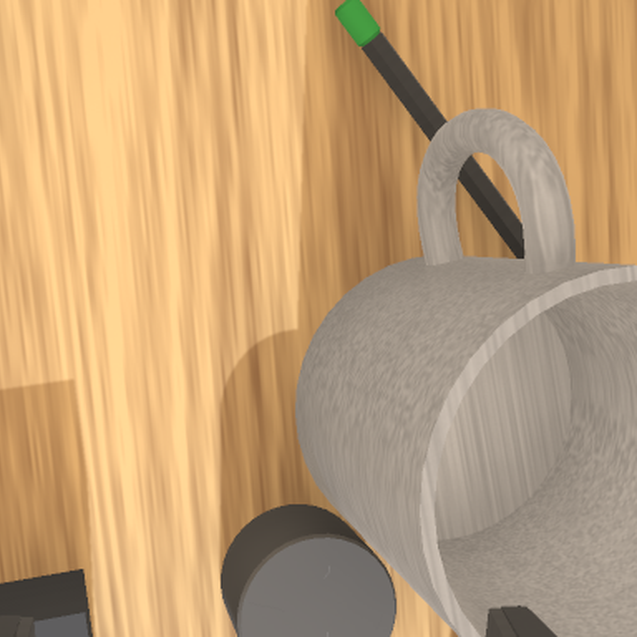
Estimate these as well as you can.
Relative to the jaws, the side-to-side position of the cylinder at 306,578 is 0.018 metres right.
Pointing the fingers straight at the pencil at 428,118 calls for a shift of 0.056 metres right and 0.073 metres up.
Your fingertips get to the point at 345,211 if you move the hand 0.033 metres right, 0.047 metres up and 0.124 metres forward.
